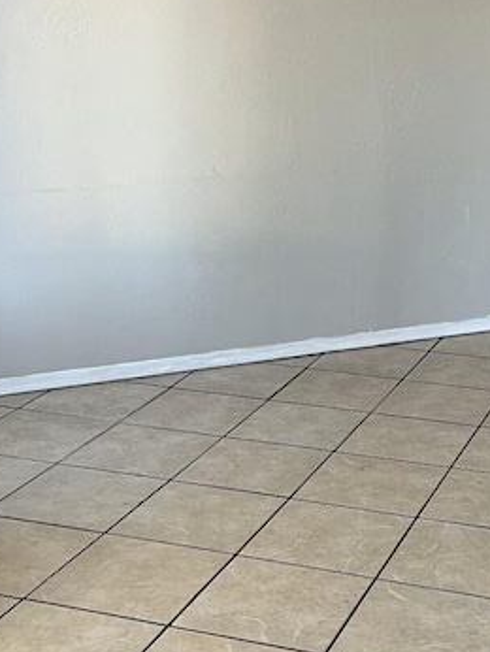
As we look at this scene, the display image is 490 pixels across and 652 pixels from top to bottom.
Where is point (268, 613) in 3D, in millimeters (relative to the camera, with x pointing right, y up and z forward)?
(53, -654, 2526)

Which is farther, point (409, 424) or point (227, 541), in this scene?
point (409, 424)

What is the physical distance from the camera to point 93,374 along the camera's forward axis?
13.8ft

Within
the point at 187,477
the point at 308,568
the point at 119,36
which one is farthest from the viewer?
the point at 119,36

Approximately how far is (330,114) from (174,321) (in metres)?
0.96

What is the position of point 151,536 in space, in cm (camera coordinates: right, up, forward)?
(-24, -55, 295)

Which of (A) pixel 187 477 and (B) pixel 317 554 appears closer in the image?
(B) pixel 317 554

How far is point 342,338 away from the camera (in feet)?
14.7

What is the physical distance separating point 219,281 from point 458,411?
41.5 inches

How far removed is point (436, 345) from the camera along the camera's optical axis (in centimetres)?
453

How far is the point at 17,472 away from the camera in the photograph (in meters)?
3.42

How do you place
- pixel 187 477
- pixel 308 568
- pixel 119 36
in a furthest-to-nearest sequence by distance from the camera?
1. pixel 119 36
2. pixel 187 477
3. pixel 308 568

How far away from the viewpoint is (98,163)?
403 cm

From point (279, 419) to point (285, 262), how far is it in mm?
785

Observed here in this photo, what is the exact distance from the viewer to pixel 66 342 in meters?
4.16

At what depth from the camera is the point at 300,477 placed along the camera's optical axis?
3.29 m

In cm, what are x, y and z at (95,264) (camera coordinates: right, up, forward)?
(-53, 21, 411)

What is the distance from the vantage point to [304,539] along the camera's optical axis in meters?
2.88

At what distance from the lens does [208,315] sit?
430 cm

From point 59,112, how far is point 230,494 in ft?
5.01

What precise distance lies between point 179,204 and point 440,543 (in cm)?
180

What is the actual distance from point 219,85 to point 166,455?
138 centimetres

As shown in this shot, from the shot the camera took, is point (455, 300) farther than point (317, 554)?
Yes
